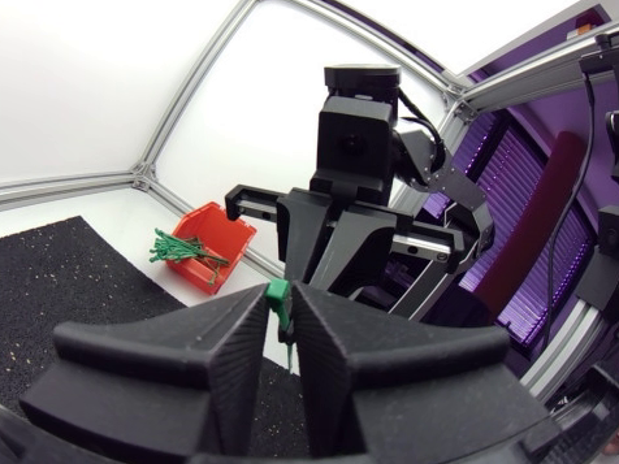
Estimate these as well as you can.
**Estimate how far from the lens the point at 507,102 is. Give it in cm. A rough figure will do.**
about 56cm

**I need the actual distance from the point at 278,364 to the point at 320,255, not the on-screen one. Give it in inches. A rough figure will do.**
about 17in

